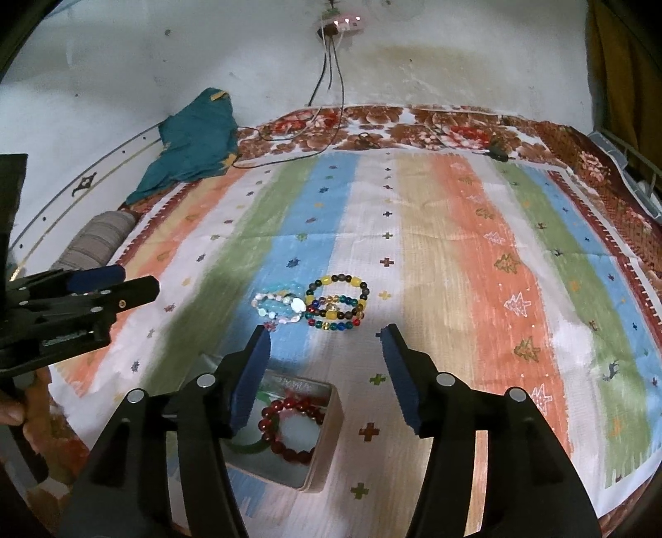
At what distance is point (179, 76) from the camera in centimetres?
81.9

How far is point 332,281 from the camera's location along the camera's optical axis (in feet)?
1.16

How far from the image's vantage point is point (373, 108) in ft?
2.73

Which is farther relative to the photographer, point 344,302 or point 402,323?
point 344,302

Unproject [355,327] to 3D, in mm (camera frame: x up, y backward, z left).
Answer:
(-68, -296, -30)

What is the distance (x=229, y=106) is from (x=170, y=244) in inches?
32.34

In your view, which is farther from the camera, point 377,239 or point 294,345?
point 377,239

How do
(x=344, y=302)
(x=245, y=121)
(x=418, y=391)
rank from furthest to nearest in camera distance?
(x=245, y=121) → (x=344, y=302) → (x=418, y=391)

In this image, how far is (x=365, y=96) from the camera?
2.728ft

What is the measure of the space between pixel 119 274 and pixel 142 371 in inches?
7.55

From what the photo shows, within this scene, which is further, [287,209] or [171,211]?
[171,211]

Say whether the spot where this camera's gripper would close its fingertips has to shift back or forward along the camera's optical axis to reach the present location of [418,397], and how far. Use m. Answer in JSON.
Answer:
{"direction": "back", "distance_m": 0.058}

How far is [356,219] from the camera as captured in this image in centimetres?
44.8

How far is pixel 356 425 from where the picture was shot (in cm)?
20.7

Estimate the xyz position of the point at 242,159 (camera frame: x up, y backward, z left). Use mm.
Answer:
(400, -820, 317)

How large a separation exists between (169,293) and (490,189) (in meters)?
0.69

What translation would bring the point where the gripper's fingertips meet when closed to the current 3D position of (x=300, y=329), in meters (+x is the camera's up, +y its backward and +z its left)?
(-0.036, -0.178, 0.038)

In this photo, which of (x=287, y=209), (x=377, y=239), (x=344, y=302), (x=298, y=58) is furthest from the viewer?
(x=298, y=58)

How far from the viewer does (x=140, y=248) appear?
0.52 metres

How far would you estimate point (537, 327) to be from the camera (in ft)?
0.79

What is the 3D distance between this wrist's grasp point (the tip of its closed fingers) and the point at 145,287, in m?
0.13

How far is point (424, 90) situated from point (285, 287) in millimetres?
926

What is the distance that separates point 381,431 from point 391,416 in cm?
1.8

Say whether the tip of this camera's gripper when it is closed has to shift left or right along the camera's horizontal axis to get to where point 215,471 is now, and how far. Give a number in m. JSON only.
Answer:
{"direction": "left", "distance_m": 0.028}

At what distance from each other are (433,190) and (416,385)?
0.50m

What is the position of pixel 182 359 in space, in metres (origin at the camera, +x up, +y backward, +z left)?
(-0.118, -0.281, 0.196)

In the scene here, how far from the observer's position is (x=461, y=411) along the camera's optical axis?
60mm
